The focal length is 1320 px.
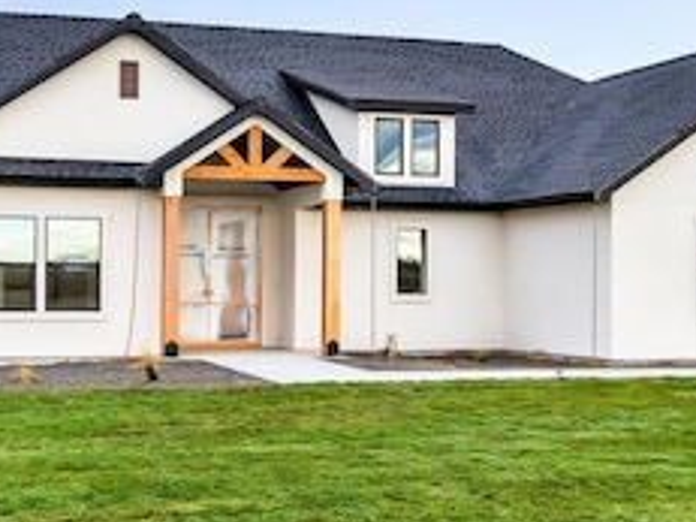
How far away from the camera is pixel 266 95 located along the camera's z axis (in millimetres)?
24505

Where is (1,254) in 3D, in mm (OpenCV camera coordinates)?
(-5366, -95, 20248)

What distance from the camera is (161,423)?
13325 mm

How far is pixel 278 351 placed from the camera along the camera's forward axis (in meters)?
22.1

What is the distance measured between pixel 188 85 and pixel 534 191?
6.10 meters

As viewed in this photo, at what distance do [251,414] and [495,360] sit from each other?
8.40m

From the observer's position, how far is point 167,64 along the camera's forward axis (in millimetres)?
21396

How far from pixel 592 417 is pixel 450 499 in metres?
4.71

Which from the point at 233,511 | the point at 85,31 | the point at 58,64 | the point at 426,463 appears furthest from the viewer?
the point at 85,31

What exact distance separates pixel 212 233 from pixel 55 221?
3.05 metres

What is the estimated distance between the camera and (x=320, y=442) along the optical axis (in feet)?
40.4

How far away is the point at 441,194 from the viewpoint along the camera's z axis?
23066 mm

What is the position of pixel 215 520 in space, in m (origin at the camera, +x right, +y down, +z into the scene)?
(-0.91, 1.78, 9.07)

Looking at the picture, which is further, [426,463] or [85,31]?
[85,31]

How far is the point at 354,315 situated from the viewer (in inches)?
893

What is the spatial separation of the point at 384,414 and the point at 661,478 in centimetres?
385

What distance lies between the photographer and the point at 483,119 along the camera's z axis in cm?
2579

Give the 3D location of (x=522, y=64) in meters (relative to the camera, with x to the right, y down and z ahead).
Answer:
(3.77, -4.25, 28.55)

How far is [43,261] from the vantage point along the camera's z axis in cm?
2044

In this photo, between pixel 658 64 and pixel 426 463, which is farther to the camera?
pixel 658 64

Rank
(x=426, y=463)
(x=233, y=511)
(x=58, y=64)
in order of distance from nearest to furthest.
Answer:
(x=233, y=511) → (x=426, y=463) → (x=58, y=64)

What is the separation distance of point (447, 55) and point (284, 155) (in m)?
8.25
